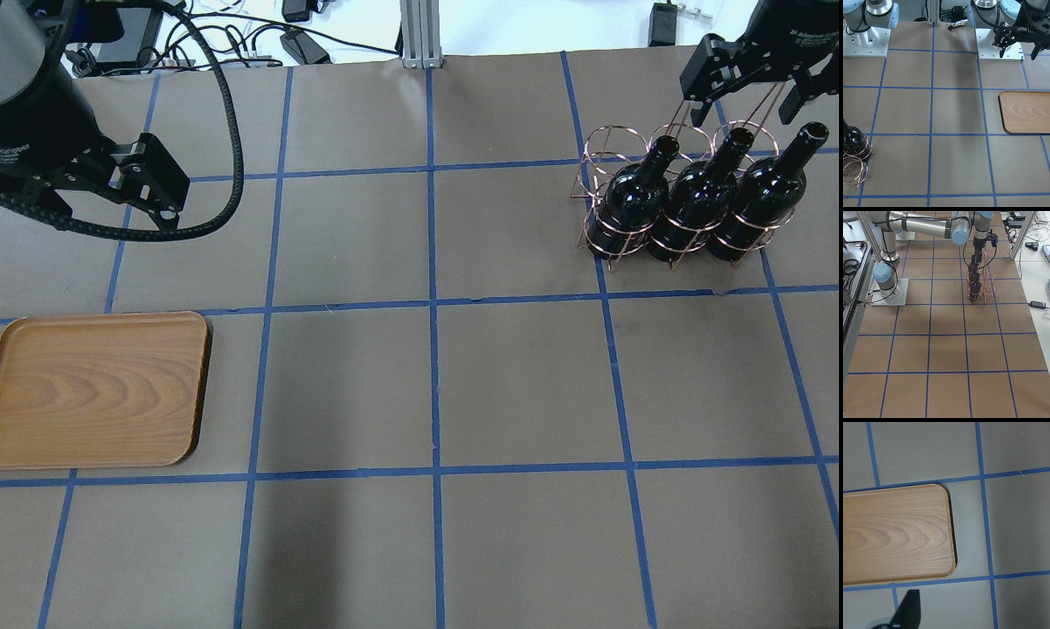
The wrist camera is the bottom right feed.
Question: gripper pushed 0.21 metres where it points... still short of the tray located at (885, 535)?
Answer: yes

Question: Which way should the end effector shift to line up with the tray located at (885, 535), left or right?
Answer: Compared with the jaws, the tray located at (885, 535) is off to the left.

